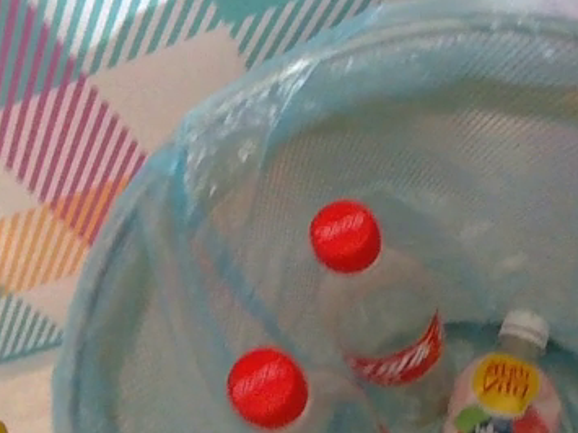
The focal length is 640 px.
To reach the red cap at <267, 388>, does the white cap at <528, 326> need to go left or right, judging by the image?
Left
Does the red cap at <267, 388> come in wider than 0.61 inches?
Yep
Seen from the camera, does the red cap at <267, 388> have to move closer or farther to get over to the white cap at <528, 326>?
Farther
